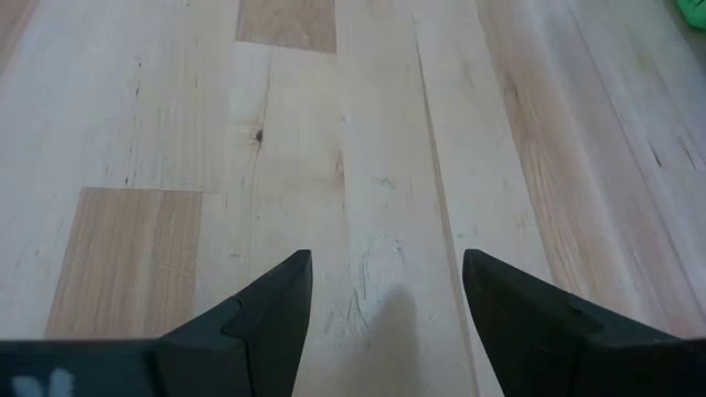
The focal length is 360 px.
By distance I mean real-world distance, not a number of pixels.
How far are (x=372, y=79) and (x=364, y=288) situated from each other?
0.098 meters

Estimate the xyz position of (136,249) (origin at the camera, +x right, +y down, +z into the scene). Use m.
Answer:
(-0.071, 0.016, 0.115)

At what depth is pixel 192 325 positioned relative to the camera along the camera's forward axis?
0.207 feet

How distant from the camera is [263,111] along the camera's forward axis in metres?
0.148

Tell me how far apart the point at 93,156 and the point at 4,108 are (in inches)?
1.32

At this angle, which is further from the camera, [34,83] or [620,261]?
[620,261]

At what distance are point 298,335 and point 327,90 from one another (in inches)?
4.31

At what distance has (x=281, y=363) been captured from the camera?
0.076 meters

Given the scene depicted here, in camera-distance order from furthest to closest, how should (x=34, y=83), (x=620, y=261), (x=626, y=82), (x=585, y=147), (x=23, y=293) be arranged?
(x=626, y=82)
(x=585, y=147)
(x=620, y=261)
(x=34, y=83)
(x=23, y=293)

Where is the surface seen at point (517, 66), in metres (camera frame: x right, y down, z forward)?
(0.092, -0.075, 0.201)

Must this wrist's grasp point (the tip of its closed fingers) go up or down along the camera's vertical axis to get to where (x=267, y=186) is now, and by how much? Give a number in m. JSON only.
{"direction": "up", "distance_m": 0.024}

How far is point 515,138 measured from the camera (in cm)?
17.8

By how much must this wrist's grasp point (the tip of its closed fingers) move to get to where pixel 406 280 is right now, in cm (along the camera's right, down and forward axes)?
(0.9, 1.2, 2.5)

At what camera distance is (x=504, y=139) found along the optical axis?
0.576ft

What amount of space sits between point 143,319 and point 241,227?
1.58 inches

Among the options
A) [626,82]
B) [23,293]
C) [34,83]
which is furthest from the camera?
[626,82]

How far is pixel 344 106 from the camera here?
159 millimetres

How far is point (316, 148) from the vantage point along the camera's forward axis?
0.482ft

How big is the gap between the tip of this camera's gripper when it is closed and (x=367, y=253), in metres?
0.026

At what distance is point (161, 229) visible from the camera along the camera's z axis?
120 millimetres

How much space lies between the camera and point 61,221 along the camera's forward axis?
11.3cm

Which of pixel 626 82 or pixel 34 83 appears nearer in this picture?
pixel 34 83

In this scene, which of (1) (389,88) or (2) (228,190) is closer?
(2) (228,190)

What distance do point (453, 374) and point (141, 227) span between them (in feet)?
0.386

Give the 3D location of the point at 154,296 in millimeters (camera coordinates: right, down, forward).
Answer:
(-63, 30, 111)

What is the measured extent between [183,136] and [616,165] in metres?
0.211

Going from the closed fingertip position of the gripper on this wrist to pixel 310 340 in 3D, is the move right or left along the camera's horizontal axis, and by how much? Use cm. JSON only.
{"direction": "left", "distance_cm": 2.5}
